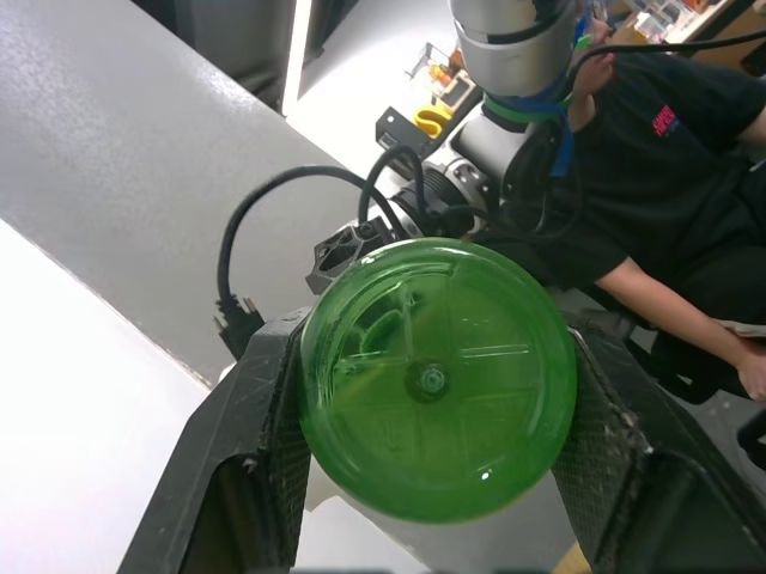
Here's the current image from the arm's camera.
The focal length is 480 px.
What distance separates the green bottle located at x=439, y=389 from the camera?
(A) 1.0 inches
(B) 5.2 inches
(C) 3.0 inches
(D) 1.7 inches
C
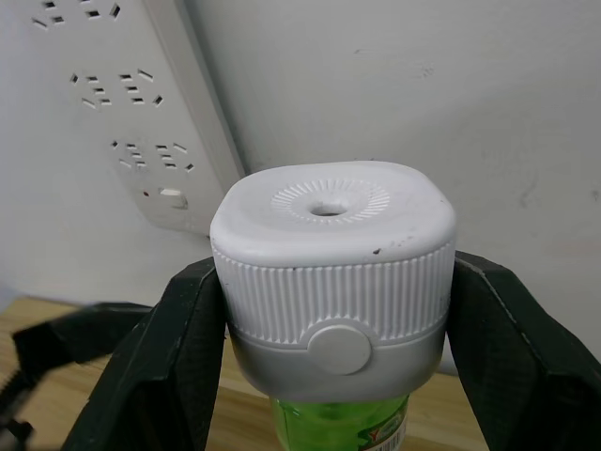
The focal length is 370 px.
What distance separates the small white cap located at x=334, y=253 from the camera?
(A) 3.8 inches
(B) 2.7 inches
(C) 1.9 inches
B
